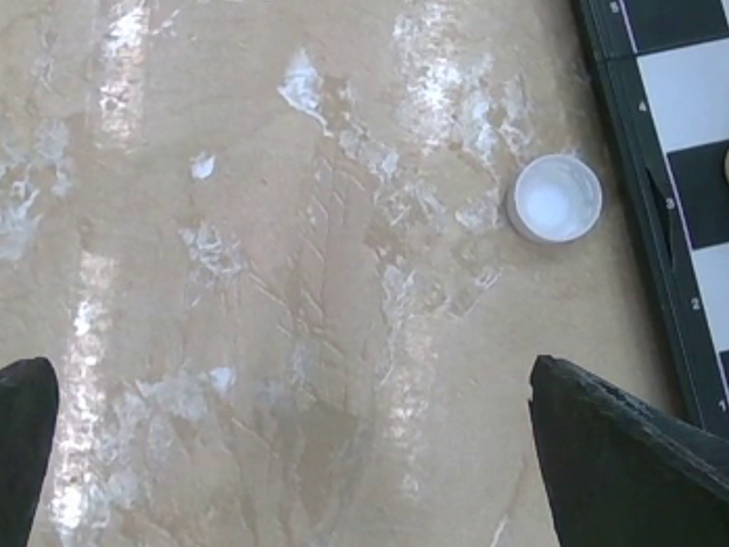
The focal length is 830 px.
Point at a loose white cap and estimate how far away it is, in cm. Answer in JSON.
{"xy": [552, 199], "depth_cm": 29.5}
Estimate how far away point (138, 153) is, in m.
0.301
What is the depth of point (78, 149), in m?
0.301
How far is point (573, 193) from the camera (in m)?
0.295
